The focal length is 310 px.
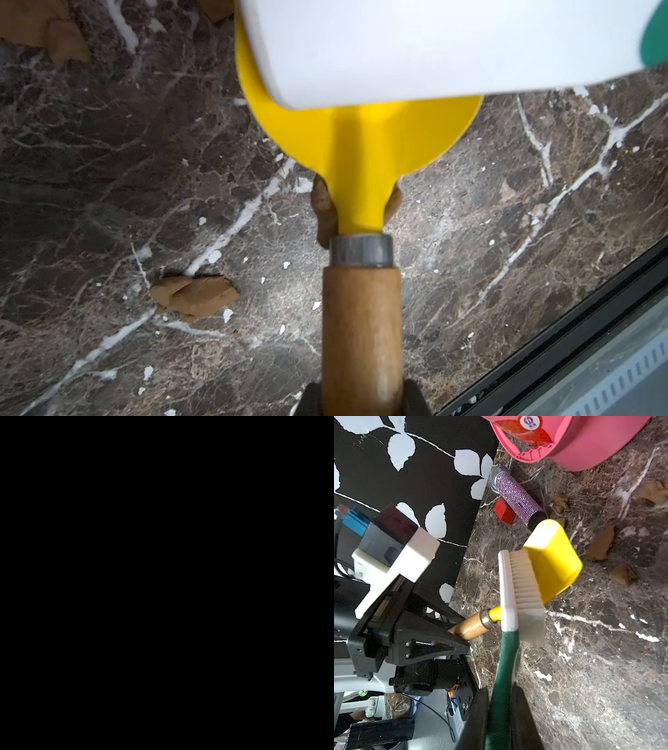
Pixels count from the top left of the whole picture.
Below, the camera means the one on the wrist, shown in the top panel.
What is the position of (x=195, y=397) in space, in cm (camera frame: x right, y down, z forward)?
(-8.6, 11.2, 19.7)

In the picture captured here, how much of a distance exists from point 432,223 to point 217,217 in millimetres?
138

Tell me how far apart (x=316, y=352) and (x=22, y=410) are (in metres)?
0.16

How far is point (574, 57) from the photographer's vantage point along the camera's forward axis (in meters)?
0.06

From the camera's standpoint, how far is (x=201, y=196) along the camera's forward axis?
178 mm

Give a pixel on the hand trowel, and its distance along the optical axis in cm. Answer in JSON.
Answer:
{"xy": [359, 328], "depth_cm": 7.2}

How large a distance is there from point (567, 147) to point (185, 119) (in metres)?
0.26

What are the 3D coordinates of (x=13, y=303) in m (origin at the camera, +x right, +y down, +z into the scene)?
(-0.163, 0.047, 0.169)

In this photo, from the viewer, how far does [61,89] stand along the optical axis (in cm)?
15.7

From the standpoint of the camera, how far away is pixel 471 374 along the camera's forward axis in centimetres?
24.2

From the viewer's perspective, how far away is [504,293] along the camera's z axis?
23.5cm

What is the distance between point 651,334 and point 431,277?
0.26 metres

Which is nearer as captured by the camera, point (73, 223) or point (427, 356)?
point (73, 223)

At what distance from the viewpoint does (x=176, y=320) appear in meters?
0.19

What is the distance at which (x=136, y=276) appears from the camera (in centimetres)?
17.8

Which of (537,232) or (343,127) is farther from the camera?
(537,232)

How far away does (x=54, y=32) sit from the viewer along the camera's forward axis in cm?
15.1

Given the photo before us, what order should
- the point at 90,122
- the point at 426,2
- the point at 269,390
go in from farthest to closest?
the point at 269,390 → the point at 90,122 → the point at 426,2
